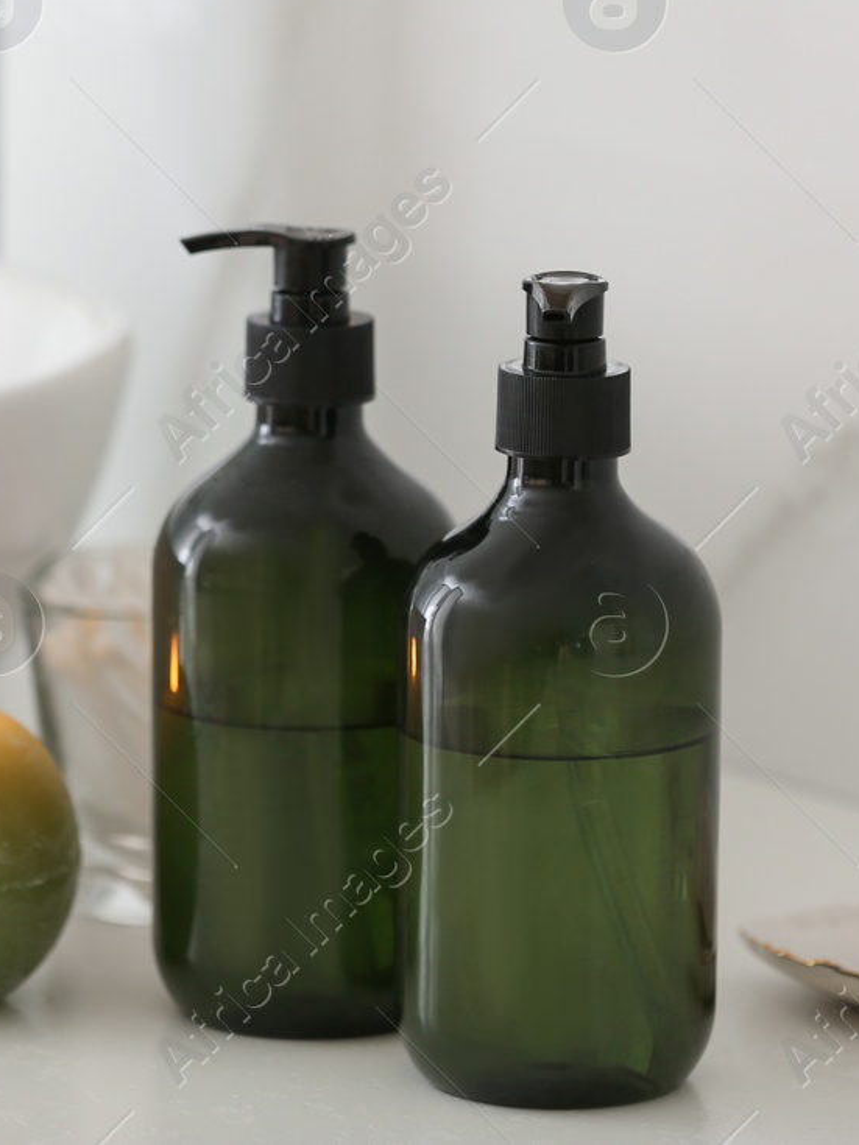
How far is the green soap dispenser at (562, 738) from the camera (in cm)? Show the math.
Edges: (567, 271), (557, 1106)
Real span ~ 20.2 cm
Span in pixels = sqrt((567 - 557)**2 + (1106 - 271)**2) = 835 px
Focal length ~ 6670 px
Depth = focal length * real span / span in pixels = 6670 * 20.2 / 835 = 161.4 cm
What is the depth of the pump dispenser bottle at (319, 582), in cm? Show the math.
Edges: (335, 231), (253, 1034)
Real span ~ 20.2 cm
Span in pixels = sqrt((335 - 253)**2 + (1034 - 231)**2) = 807 px
Depth = focal length * real span / span in pixels = 6670 * 20.2 / 807 = 167.0 cm
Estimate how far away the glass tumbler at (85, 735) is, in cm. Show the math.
Edges: (97, 548), (94, 917)
Real span ~ 9.9 cm
Span in pixels = sqrt((97 - 94)**2 + (917 - 548)**2) = 369 px
Depth = focal length * real span / span in pixels = 6670 * 9.9 / 369 = 179.0 cm
